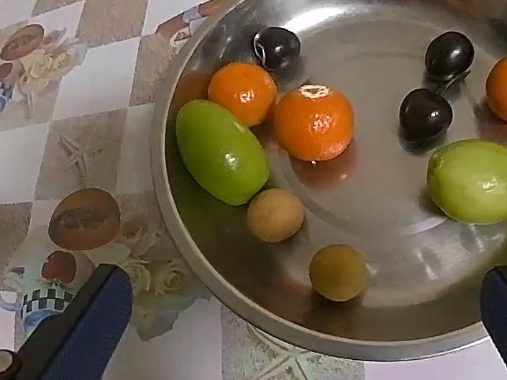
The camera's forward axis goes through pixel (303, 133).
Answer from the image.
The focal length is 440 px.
Q: The camera defines the axes x right, y down, z forward. What's the position of the tangerine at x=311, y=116 relative to it in millimetres?
A: (4, -14, 210)
